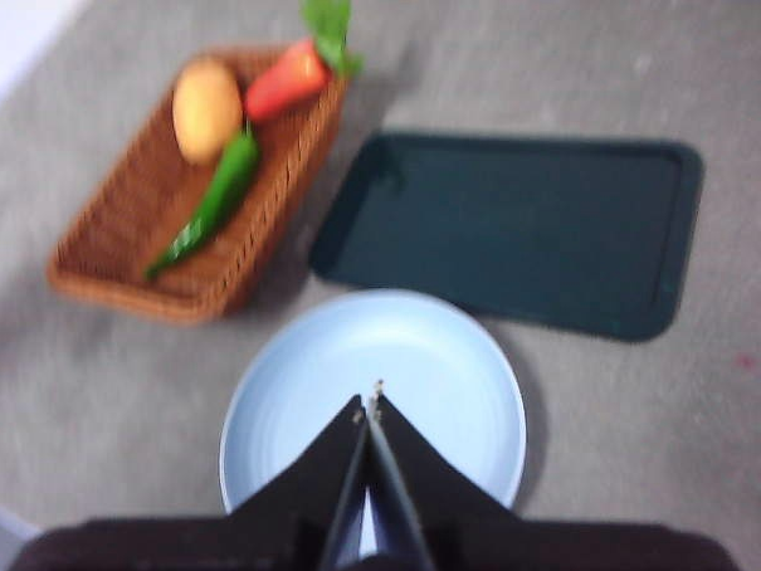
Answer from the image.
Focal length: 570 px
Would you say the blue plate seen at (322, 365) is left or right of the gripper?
Left.
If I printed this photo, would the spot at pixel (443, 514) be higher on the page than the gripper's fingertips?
No.
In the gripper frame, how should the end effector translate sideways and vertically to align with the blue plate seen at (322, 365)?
Left: 3.3 cm, down: 12.4 cm.
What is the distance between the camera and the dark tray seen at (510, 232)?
Roughly 41.9 cm.
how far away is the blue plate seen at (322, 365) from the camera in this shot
Roughly 41.8 cm.
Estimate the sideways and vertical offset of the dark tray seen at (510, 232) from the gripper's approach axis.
Right: 10.5 cm, down: 3.2 cm.
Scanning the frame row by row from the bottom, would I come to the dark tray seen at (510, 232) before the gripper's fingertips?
No.
